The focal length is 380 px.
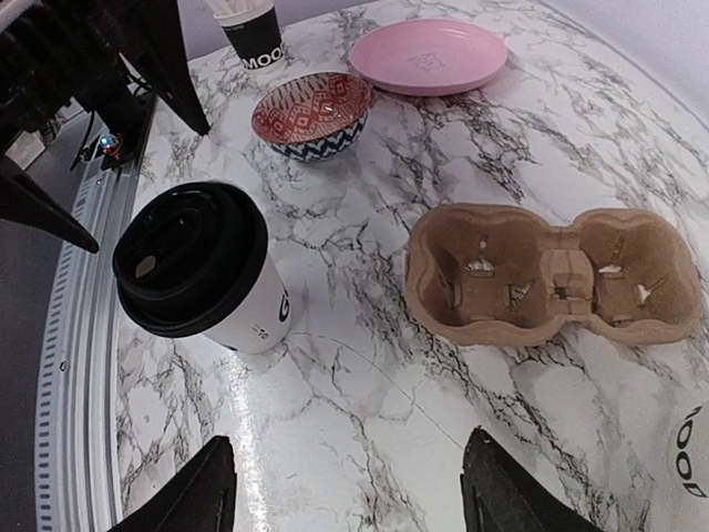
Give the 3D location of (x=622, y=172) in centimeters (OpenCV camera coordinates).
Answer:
(26.9, -8.9, 29.7)

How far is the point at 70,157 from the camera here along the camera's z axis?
1.773 feet

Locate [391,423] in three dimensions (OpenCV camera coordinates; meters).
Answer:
(0.030, 0.103, 0.231)

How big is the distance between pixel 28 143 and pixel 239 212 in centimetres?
75.0

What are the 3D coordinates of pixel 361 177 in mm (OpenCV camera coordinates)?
(15, -80, 351)

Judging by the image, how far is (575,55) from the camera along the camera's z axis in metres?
0.414

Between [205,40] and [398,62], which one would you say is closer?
[398,62]

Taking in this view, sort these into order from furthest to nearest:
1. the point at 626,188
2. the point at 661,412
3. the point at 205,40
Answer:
the point at 205,40 > the point at 626,188 > the point at 661,412

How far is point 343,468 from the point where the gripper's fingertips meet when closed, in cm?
15.0

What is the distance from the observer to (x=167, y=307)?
0.158 metres

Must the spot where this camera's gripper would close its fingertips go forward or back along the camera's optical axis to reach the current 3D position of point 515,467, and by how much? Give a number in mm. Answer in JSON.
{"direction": "back", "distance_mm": 21}

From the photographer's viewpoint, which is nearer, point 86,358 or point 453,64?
point 86,358

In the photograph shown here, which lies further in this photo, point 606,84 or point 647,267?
point 606,84

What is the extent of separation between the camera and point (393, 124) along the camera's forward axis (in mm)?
386

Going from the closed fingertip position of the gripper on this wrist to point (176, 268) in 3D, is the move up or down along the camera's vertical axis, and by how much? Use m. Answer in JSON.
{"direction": "up", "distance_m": 0.049}

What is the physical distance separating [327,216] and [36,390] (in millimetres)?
360

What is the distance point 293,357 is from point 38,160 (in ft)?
2.391

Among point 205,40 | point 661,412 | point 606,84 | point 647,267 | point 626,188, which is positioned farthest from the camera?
point 205,40

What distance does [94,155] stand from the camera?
51.1 centimetres

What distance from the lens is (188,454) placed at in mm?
241

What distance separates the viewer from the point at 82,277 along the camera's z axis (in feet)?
1.201

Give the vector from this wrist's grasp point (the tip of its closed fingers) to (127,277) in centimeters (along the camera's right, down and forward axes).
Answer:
(-10.9, -4.5, 7.6)

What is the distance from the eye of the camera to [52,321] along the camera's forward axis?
1.120ft

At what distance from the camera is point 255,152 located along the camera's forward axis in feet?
1.333

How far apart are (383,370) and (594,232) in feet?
0.592

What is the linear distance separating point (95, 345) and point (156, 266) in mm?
220

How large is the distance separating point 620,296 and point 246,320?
0.268 m
